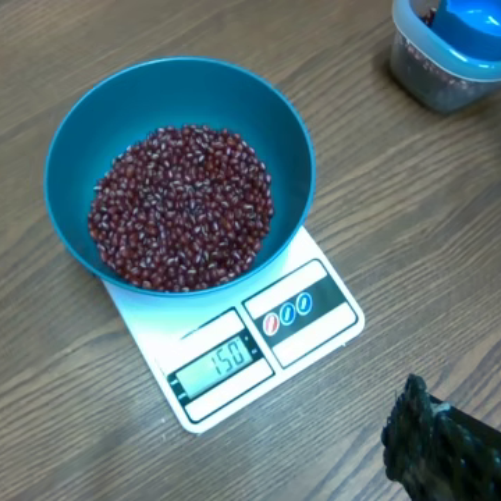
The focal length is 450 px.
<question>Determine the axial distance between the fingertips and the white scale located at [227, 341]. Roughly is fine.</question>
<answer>19 cm</answer>
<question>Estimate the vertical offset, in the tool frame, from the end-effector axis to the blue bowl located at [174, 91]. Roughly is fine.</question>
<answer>3 cm up</answer>
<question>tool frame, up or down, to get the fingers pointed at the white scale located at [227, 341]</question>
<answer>down</answer>
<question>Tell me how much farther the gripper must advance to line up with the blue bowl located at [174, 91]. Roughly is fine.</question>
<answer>27 cm</answer>
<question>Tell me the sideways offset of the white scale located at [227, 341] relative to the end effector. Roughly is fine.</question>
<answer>3 cm to the right</answer>
